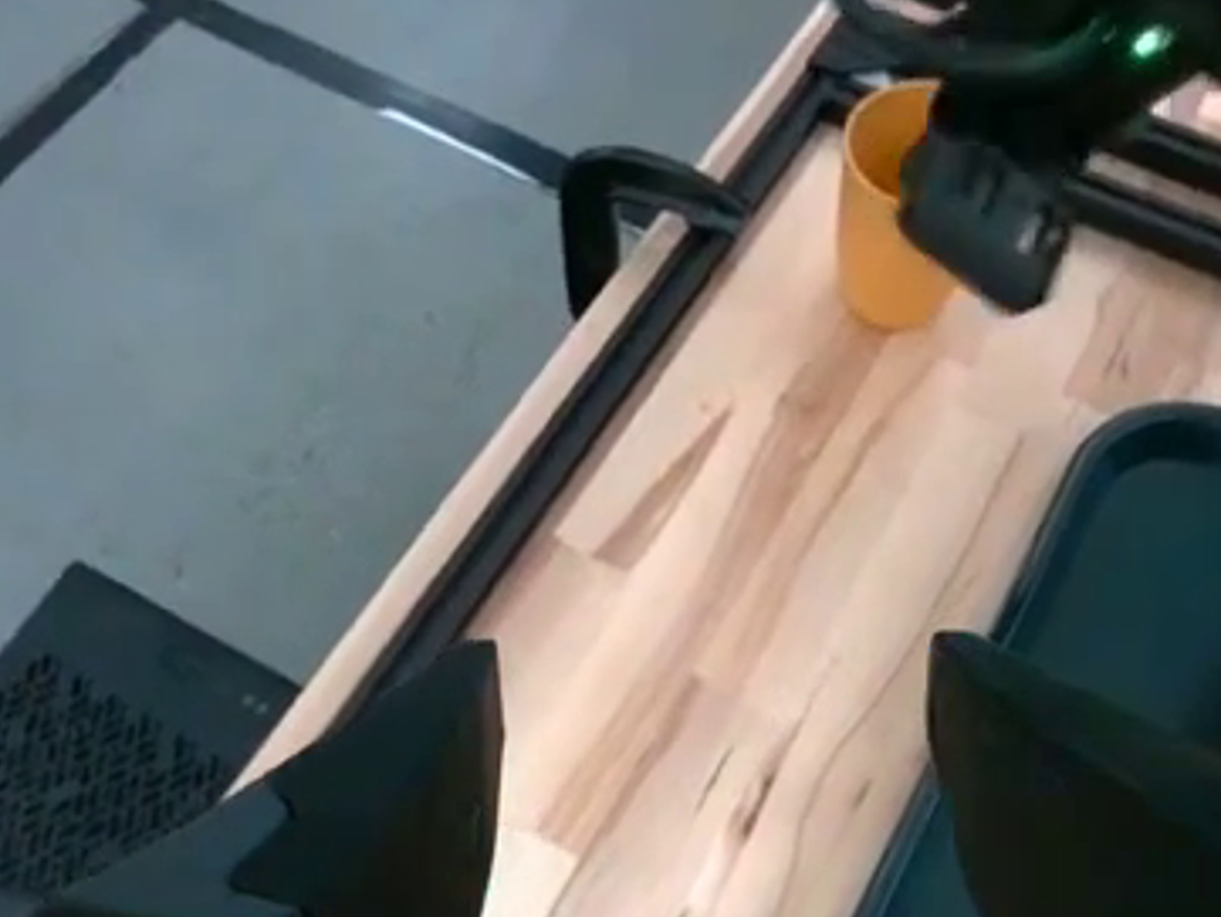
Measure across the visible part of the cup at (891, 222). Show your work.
Real size ≈ 11.4 cm
Edge pixels: (878, 92), (903, 331)
Apparent size = √((903 − 878)² + (331 − 92)²) = 240 px
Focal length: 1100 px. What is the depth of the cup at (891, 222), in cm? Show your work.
Depth = focal length × real size ÷ apparent size = 1100 × 11.4 ÷ 240 = 52.2 cm
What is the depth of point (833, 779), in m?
0.452
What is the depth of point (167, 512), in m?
1.426
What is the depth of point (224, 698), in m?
0.745
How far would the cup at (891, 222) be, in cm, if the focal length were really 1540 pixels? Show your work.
Depth = focal length × real size ÷ apparent size = 1540 × 11.4 ÷ 240 = 73.2 cm
